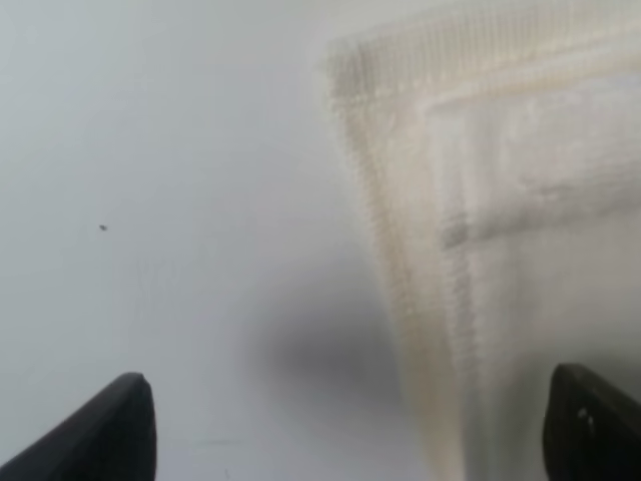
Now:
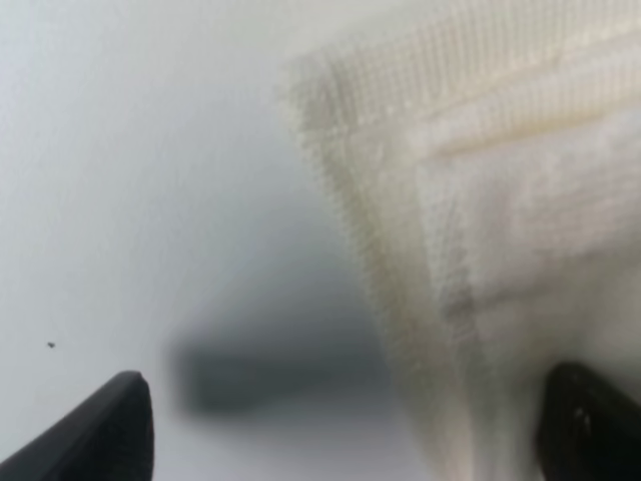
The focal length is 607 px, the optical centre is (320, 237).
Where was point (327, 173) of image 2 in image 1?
[347, 134]
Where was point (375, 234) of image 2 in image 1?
[380, 189]
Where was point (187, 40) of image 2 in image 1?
out of view
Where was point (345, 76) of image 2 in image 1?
[370, 56]
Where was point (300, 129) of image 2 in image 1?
[332, 95]
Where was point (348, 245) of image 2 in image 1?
[357, 196]
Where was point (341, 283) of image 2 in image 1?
[347, 229]
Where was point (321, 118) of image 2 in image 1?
[347, 88]
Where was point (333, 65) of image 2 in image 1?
[362, 46]
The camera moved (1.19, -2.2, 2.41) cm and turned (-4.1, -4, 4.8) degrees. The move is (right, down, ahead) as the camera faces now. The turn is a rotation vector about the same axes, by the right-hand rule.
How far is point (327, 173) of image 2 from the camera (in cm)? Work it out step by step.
Same point in image 1: (347, 134)
Lens distortion: small
With the camera's turn undone = (347, 134) rotated by (4.1, 4, -4.8) degrees = (380, 84)
Parallax in y = 84 − 173 = -89 px
Pixels from centre = 84 − 237 = -153 px
Depth = (focal length × move down − pixels from centre × move ahead) ÷ parallax = (607 × (-2.2) − (-153) × 2.41) ÷ (-89) = (-1335.4 − (-368.73)) ÷ (-89) = -966.67 ÷ (-89) = 10.9 cm
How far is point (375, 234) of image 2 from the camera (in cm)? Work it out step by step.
Same point in image 1: (380, 189)
Lens distortion: small
With the camera's turn undone = (380, 189) rotated by (4.1, 4, -4.8) degrees = (418, 138)
Parallax in y = 138 − 234 = -96 px
Pixels from centre = 138 − 237 = -99 px
Depth = (focal length × move down − pixels from centre × move ahead) ÷ parallax = (607 × (-2.2) − (-99) × 2.41) ÷ (-96) = (-1335.4 − (-238.59)) ÷ (-96) = -1096.81 ÷ (-96) = 11.4 cm
